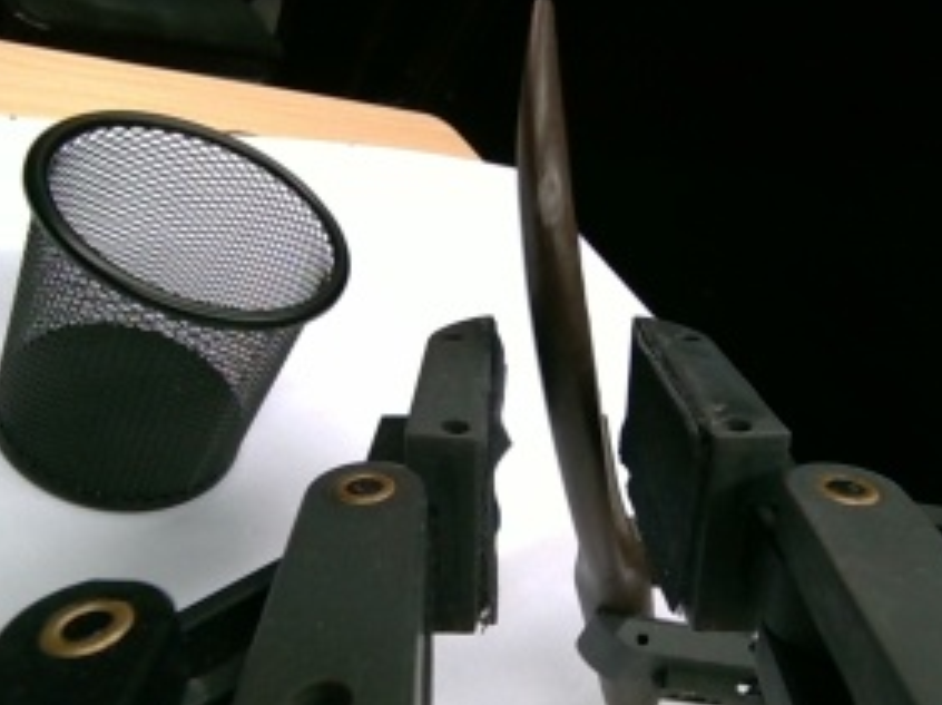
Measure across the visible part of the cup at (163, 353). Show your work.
True size ≈ 12.9 cm
Edges: (139, 510), (200, 127)
Size in the image = √((200 − 139)² + (510 − 127)²) = 388 px
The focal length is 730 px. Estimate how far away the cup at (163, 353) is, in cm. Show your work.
Depth = focal length × true size / size in the image = 730 × 12.9 / 388 = 24.3 cm
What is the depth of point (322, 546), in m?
0.064
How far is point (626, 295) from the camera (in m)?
0.584
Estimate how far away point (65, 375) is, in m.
0.205
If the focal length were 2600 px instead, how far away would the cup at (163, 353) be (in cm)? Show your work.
Depth = focal length × true size / size in the image = 2600 × 12.9 / 388 = 86.4 cm
